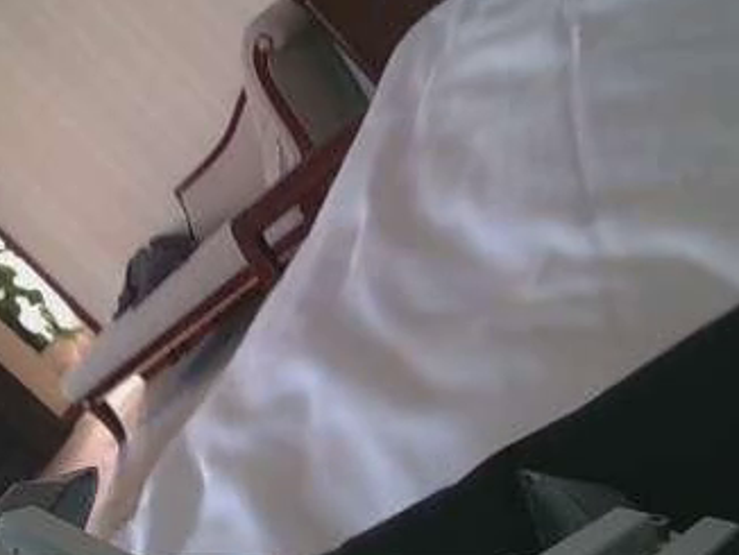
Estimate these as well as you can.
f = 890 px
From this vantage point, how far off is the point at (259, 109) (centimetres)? I'd estimate 307 centimetres.
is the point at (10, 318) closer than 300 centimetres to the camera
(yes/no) no
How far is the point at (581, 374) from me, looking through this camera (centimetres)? 32 centimetres, roughly.
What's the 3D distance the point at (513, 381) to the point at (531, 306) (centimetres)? Approximately 6 centimetres.
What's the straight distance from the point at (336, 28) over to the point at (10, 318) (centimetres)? It's about 326 centimetres.
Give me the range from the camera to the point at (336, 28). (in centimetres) It's 312 centimetres away.
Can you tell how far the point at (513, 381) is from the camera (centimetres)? It's about 34 centimetres away.
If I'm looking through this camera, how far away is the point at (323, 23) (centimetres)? It's about 312 centimetres away.
